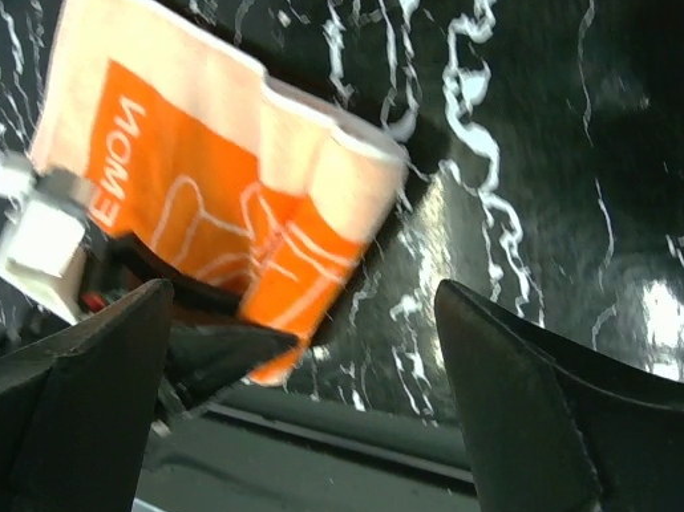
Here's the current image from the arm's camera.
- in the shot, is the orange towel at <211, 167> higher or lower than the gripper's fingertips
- In the shot, the orange towel at <211, 167> appears higher than the gripper's fingertips.
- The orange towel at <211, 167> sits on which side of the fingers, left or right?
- That's left.
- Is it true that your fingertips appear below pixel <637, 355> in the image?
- No.
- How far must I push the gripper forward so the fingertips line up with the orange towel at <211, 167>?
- Looks like 0.182 m.
